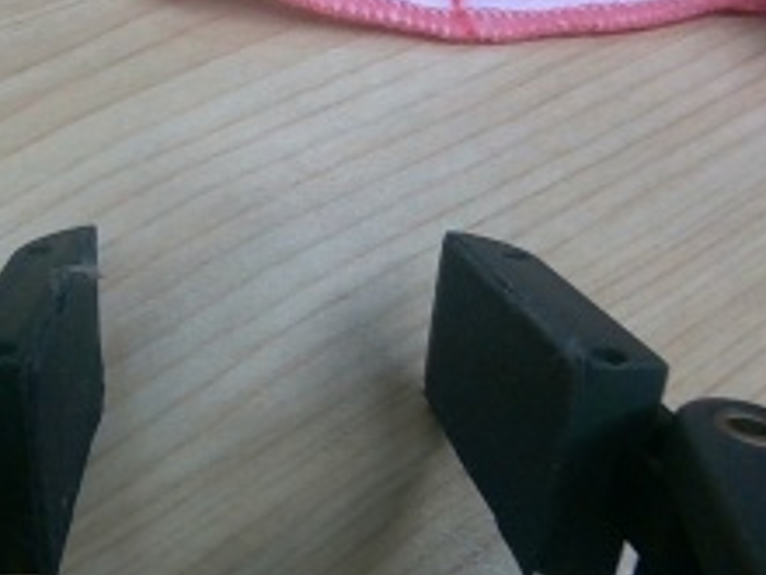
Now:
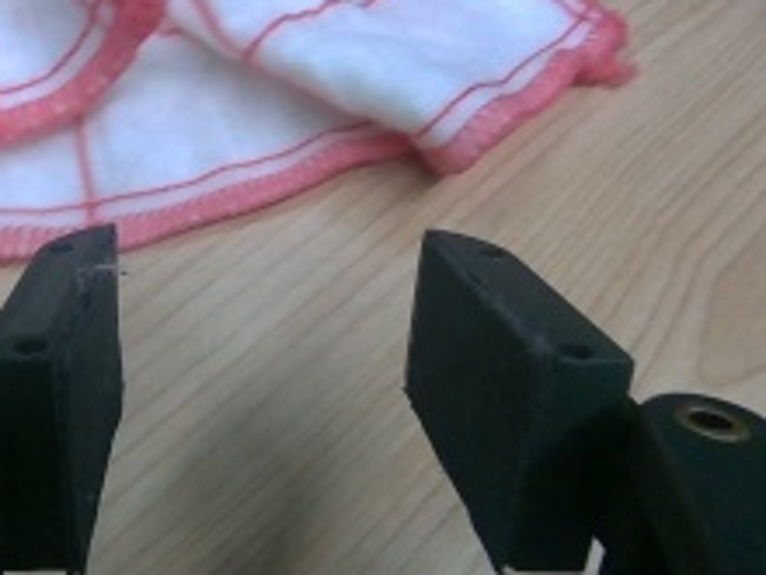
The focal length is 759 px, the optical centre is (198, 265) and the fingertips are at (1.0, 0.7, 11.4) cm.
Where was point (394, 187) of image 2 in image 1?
[761, 39]
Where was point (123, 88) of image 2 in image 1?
out of view
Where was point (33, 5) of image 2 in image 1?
out of view
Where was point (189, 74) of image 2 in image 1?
out of view
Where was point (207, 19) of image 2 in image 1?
out of view
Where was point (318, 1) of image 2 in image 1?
out of view
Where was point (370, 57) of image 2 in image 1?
out of view
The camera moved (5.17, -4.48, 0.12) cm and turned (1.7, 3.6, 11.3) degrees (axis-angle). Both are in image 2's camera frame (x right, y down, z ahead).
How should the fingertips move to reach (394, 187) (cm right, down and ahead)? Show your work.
Match in image 1: (761, 39)
Lens distortion: small
Without the rotation = (761, 39) rotated by (-1.7, -3.6, -11.3) degrees = (636, -24)
Parallax in x = 636 − 394 = 242 px
Pixels from centre = 636 − 198 = 438 px
Depth = (focal length × move right − pixels from centre × move ahead) / parallax = (759 × 5.17 − 438 × 0.12) / 242 = (3924.03 − 52.56) / 242 = 3871.47 / 242 = 16.0 cm
Right of the camera = (x − centre x) × depth / focal length = (394 − 198) × 16.0 / 759 = 4.1 cm
Down from the camera = (y − centre y) × depth / focal length = (187 − 265) × 16.0 / 759 = -1.6 cm
Offset = (right, down, depth) − fingertips = (4.1, -1.6, 16.0) − (1.0, 0.7, 11.4) = (3.1, -2.3, 4.6) cm
Would the fingertips close on that exact spot? no
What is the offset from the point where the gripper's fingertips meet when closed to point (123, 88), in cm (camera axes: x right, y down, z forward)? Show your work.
Match in image 1: out of view, so can't triangulate
Estimated depth ≈ 15.9 cm
Right of the camera = (x − centre x) × depth / focal length = (123 − 198) × 15.9 / 759 = -1.6 cm
Down from the camera = (y − centre y) × depth / focal length = (88 − 265) × 15.9 / 759 = -3.7 cm
Offset = (right, down, depth) − fingertips = (-1.6, -3.7, 15.9) − (1.0, 0.7, 11.4) = (-2.6, -4.4, 4.5) cm
Would the fingertips close on that exact spot? no
